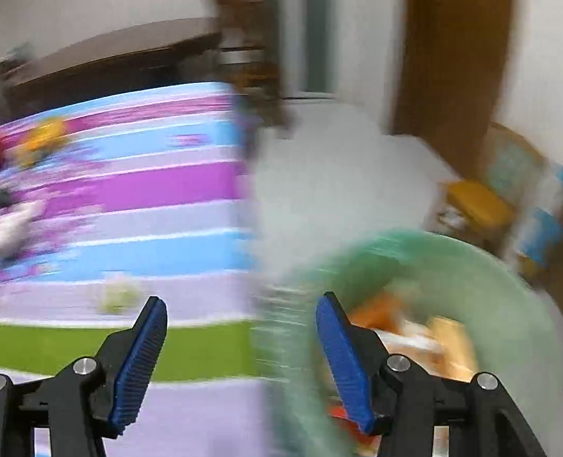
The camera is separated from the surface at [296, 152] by 1.76 metres.
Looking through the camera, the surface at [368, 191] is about 1.50 metres away.
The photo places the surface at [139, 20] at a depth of 1.65 metres.
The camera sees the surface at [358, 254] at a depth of 0.28 metres.
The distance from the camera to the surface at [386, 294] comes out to 0.30 metres.
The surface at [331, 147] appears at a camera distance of 1.80 metres.
